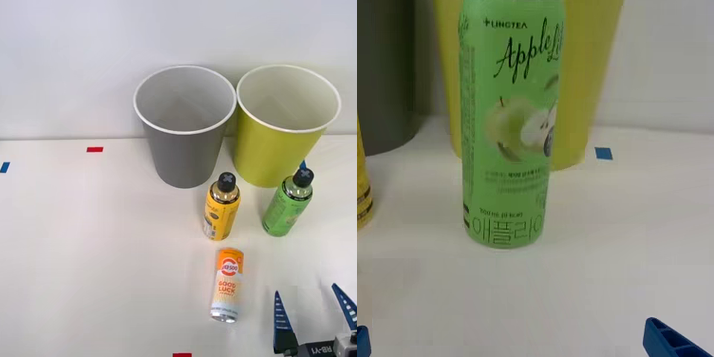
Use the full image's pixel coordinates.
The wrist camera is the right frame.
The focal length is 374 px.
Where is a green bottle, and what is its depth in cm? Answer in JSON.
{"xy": [511, 100], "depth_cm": 21.5}
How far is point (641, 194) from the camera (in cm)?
36.3
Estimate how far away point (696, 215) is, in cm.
33.2
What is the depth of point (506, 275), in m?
0.252
